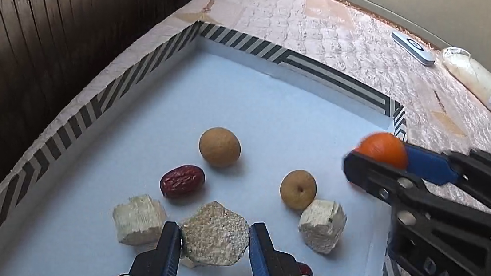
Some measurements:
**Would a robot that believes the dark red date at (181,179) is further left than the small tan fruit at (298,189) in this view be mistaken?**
No

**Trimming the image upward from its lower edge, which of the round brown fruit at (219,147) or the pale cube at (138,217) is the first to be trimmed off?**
The pale cube

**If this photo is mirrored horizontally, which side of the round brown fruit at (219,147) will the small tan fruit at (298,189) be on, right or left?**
Left

